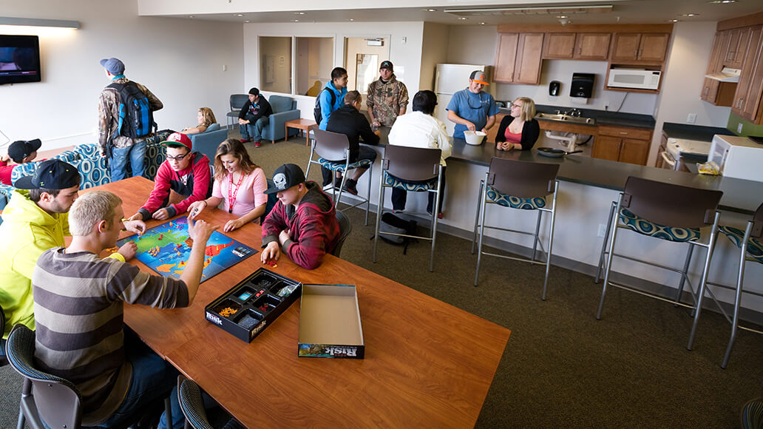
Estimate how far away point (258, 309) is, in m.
1.68
